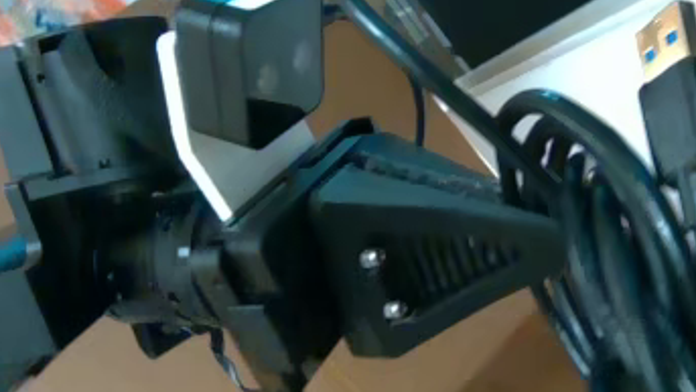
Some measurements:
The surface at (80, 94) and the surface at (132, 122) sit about 0.02 m from each other.
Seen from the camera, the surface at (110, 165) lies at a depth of 0.26 m.
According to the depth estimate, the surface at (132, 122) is 0.26 m from the camera.
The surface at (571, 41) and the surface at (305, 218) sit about 0.63 m from each other.
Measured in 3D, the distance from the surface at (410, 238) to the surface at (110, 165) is 0.12 m.
